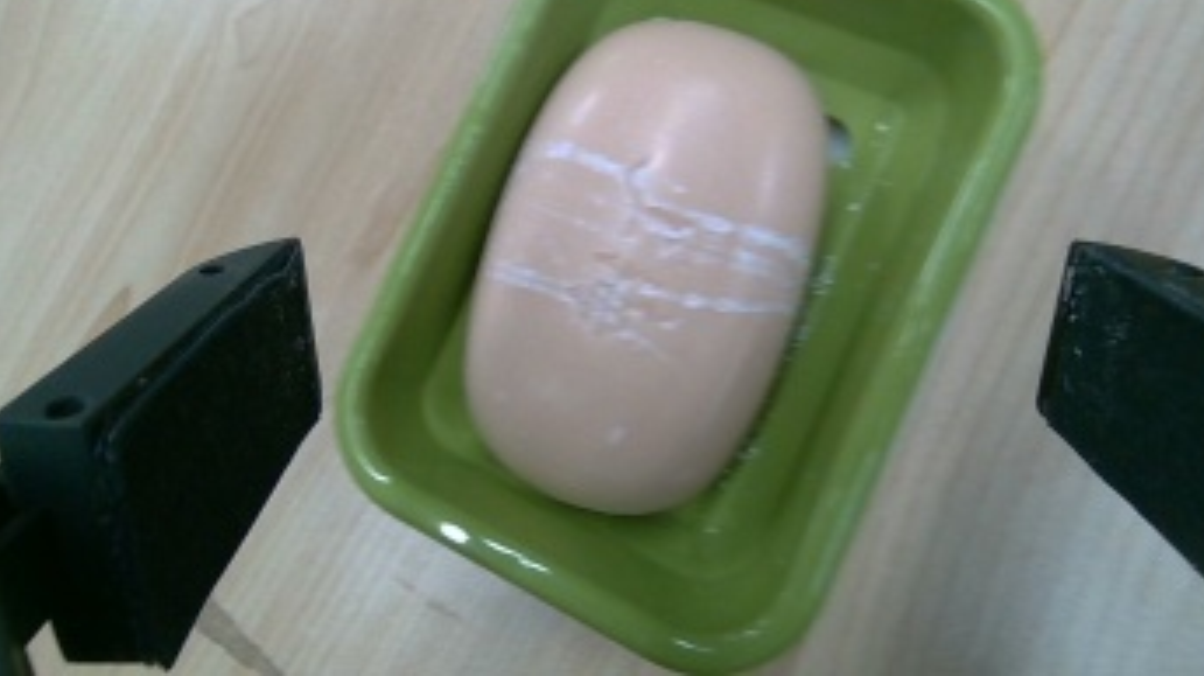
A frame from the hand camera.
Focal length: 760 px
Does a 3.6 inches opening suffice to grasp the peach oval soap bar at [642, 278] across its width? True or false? True.
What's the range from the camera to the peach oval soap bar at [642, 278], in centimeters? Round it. 13 centimeters.
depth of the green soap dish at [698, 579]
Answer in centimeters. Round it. 14 centimeters.
